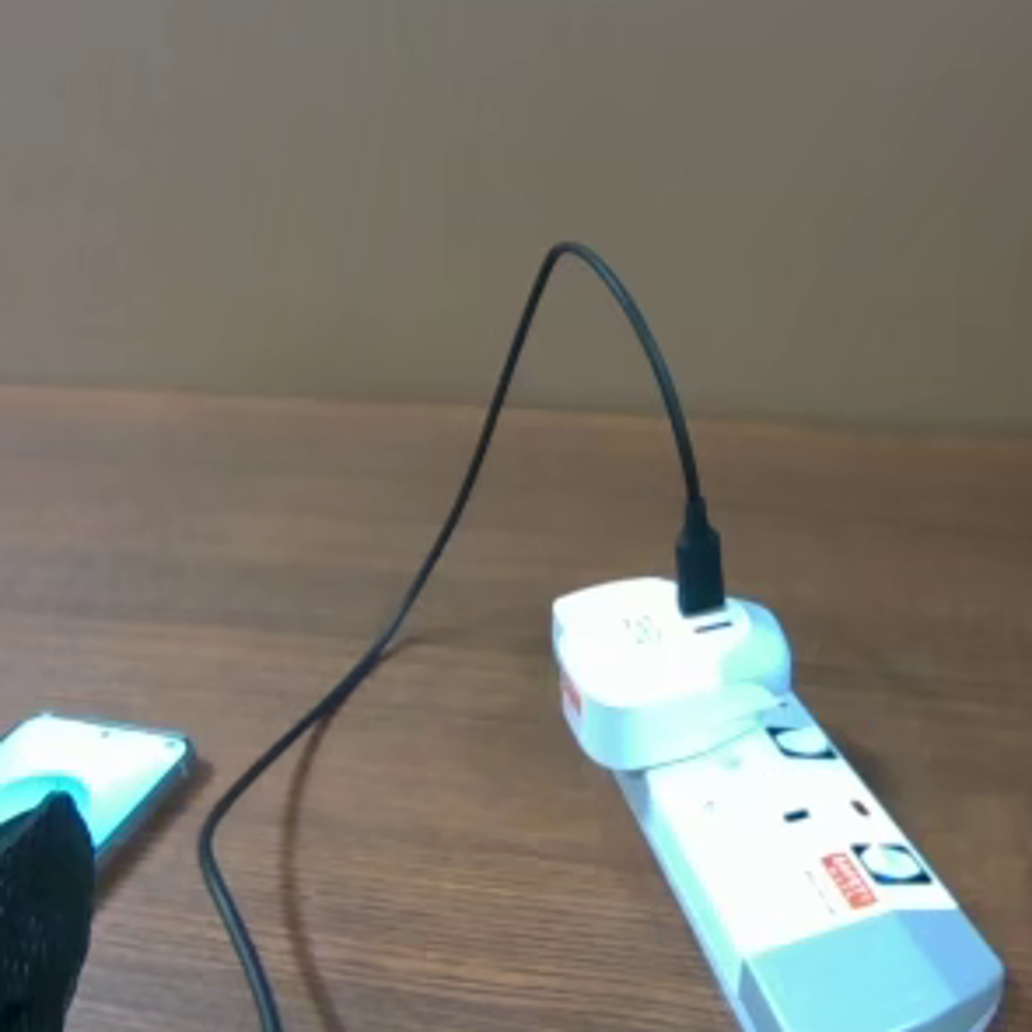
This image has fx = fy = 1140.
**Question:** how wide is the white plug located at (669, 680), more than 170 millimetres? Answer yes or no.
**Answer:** no

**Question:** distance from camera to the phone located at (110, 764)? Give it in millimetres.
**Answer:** 371 millimetres

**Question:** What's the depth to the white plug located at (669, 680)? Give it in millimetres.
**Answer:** 336 millimetres

